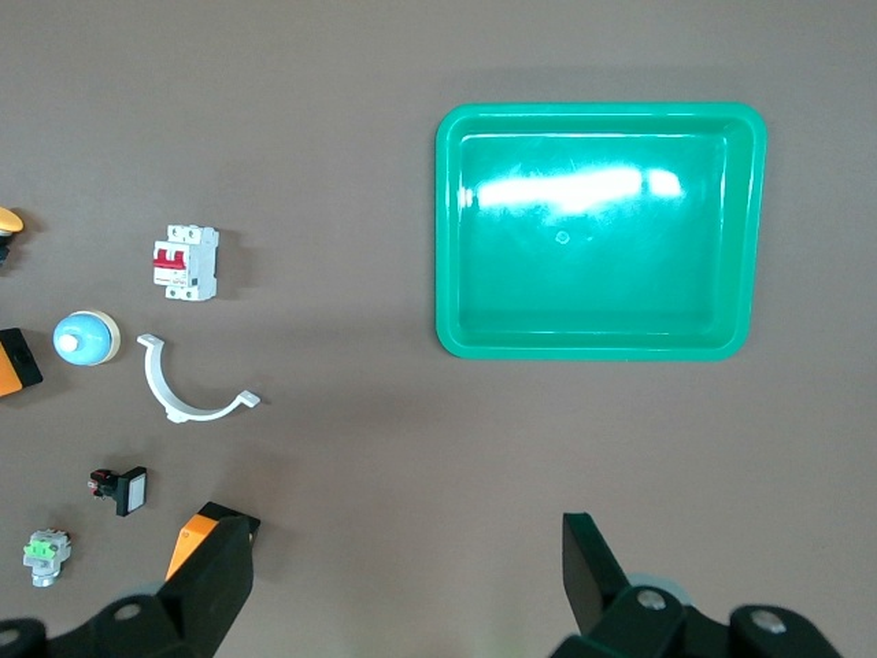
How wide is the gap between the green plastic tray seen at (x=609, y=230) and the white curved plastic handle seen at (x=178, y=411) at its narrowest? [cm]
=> 22.2
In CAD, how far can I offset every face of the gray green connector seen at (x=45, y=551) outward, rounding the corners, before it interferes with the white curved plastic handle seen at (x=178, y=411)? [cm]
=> 21.1
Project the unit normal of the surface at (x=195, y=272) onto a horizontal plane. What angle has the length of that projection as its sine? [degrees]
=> 87
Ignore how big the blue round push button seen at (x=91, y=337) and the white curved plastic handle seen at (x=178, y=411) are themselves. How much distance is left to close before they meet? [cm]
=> 2.5
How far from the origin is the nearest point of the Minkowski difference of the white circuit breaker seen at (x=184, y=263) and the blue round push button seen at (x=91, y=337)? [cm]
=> 9.1
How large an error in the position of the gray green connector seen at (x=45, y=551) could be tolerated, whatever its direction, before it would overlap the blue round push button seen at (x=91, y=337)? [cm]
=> 22.5
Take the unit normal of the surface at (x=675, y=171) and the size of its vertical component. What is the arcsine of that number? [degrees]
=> 89
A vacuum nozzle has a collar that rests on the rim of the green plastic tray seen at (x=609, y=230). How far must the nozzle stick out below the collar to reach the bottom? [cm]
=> 2.7
